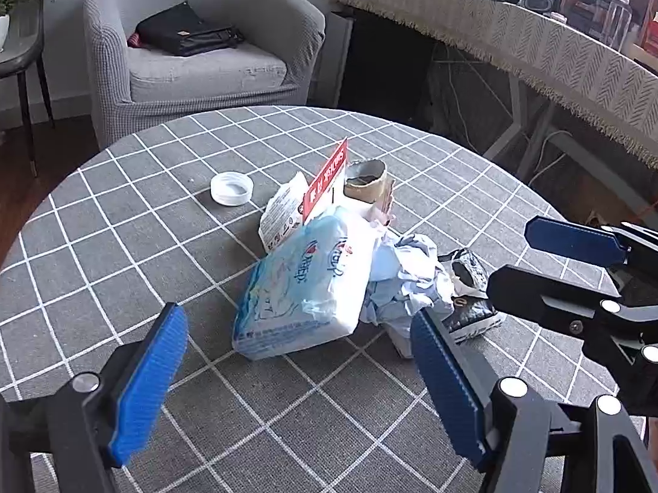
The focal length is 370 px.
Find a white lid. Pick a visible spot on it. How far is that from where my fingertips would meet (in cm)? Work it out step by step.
Where the fingertips would meet: pixel (295, 310), depth ≈ 13.1 cm
White lid: pixel (231, 188), depth ≈ 27.6 cm
Ahead = object depth - fingertip depth = 27.6 - 13.1 = 14.5 cm
Right of the fingertips ≈ -4.9 cm
Down from the fingertips ≈ -5.3 cm
Straight-line distance = √(ahead² + right² + down²) = √(14.5² + (-4.9)² + (-5.3)²) = 16.2 cm
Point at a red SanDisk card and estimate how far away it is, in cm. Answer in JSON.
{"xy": [328, 179], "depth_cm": 22.5}
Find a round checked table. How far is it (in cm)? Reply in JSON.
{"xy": [240, 447], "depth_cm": 13.7}
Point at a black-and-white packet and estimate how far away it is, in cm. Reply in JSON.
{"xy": [472, 291], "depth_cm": 19.1}
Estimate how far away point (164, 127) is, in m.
0.34
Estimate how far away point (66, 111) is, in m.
1.38
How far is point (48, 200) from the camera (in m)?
0.24
